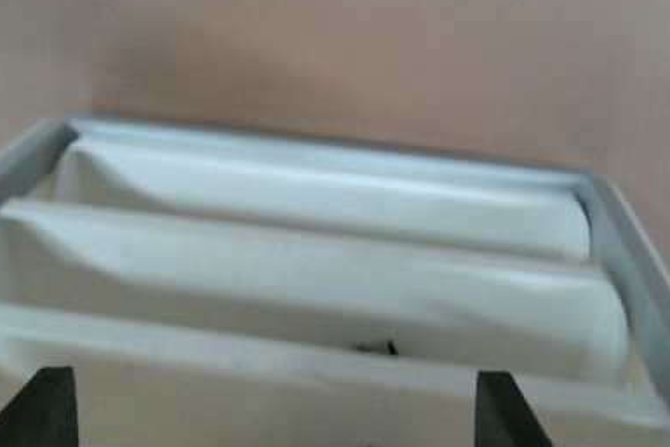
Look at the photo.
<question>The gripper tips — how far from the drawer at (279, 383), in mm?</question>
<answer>48 mm.</answer>
